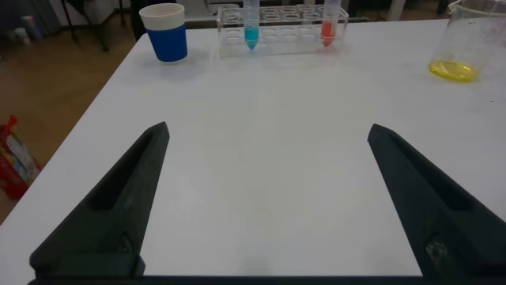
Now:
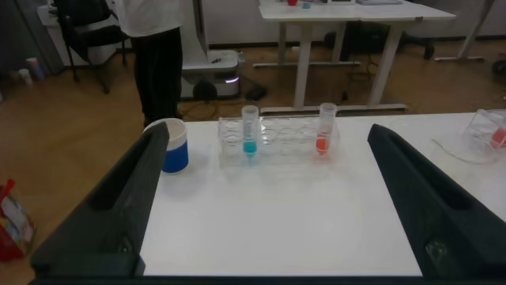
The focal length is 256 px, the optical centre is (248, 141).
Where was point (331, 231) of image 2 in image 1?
[337, 100]
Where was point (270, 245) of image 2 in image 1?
[273, 111]
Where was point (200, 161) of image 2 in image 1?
[199, 54]
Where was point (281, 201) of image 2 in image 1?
[284, 81]
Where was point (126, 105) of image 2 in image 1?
hidden
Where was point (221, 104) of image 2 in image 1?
hidden
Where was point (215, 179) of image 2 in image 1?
[215, 67]
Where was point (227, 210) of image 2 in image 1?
[227, 87]
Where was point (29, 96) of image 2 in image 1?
[28, 55]
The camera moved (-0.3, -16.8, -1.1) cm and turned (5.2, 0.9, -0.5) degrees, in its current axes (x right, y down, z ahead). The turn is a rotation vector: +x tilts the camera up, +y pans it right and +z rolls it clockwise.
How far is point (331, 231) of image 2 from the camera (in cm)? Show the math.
In image 1: (337, 100)
Lens distortion: small
Corrected for the turn = (337, 100) rotated by (-5.2, -0.9, 0.5) degrees = (332, 124)
Disparity in y = 124 - 231 = -107 px
Pixels from centre = 124 - 141 = -17 px
Depth = (focal length × move down - pixels from centre × move ahead) / disparity = (256 × (-16.8) - (-17) × (-1.1)) / (-107) = (-4300.8 - 18.7) / (-107) = -4319.5 / (-107) = 40.4 cm
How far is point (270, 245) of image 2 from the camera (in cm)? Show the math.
In image 1: (273, 111)
Lens distortion: small
Corrected for the turn = (273, 111) rotated by (-5.2, -0.9, 0.5) degrees = (269, 135)
Disparity in y = 135 - 245 = -110 px
Pixels from centre = 135 - 141 = -6 px
Depth = (focal length × move down - pixels from centre × move ahead) / disparity = (256 × (-16.8) - (-6) × (-1.1)) / (-110) = (-4300.8 - 6.6) / (-110) = -4307.4 / (-110) = 39.2 cm
